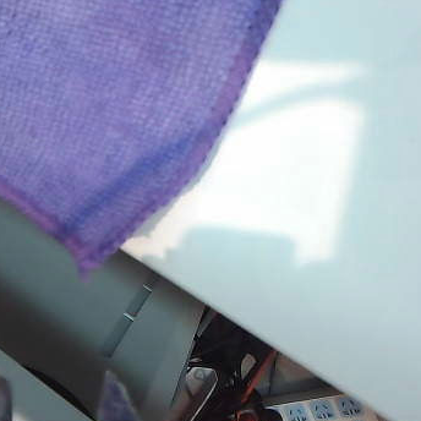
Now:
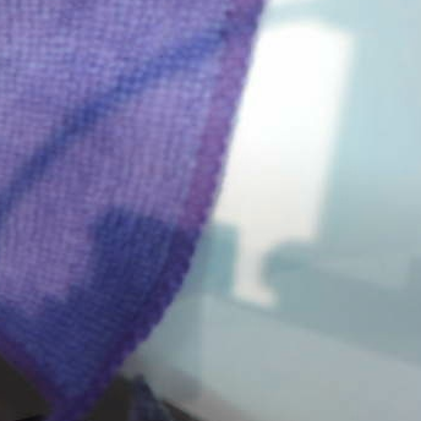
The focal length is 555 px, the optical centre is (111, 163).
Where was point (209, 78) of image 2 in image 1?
[250, 12]
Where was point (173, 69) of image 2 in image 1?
[224, 2]
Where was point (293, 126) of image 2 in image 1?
[306, 55]
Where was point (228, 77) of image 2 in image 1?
[264, 13]
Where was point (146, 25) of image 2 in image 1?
out of view
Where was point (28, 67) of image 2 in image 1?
out of view
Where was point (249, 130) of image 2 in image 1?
[273, 56]
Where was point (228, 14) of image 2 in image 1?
out of view
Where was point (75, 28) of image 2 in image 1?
out of view
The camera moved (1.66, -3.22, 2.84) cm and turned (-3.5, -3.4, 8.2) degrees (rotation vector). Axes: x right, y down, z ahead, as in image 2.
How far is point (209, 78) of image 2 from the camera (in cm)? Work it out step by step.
In image 1: (250, 12)
Lens distortion: small
Corrected for the turn = (250, 12) rotated by (3.5, 3.4, -8.2) degrees = (262, -49)
Shift in y = -49 - 78 = -127 px
Pixels from centre = -49 - 163 = -212 px
Depth = (focal length * move down - pixels from centre * move ahead) / shift = (555 * (-3.22) - (-212) * 2.84) / (-127) = (-1787.1 - (-602.08)) / (-127) = -1185.02 / (-127) = 9.3 cm
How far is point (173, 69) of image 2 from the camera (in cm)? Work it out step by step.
In image 1: (224, 2)
Lens distortion: small
Corrected for the turn = (224, 2) rotated by (3.5, 3.4, -8.2) degrees = (234, -55)
Shift in y = -55 - 69 = -124 px
Pixels from centre = -55 - 163 = -218 px
Depth = (focal length * move down - pixels from centre * move ahead) / shift = (555 * (-3.22) - (-218) * 2.84) / (-124) = (-1787.1 - (-619.12)) / (-124) = -1167.98 / (-124) = 9.4 cm
